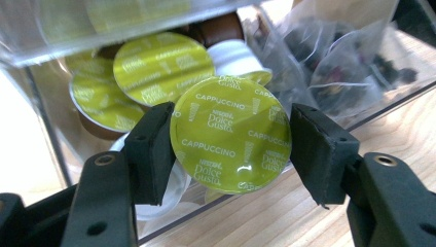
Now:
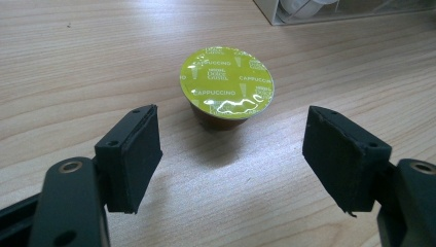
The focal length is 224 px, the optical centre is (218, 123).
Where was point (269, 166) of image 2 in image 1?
out of view
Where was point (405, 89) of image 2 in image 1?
out of view
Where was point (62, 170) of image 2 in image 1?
on the gripper
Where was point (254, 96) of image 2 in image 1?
moved
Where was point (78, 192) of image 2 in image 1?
on the gripper
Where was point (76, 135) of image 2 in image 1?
out of view
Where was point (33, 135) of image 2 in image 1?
out of view
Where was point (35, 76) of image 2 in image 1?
out of view
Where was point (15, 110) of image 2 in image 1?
out of view
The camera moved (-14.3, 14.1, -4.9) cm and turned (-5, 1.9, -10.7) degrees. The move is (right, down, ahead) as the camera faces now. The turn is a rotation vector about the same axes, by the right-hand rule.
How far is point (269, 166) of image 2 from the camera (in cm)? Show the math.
Same point in image 1: out of view, so can't triangulate
Depth by eye ~ 14.0 cm
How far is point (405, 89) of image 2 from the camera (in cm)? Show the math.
Same point in image 1: out of view, so can't triangulate
Depth by eye ~ 19.9 cm
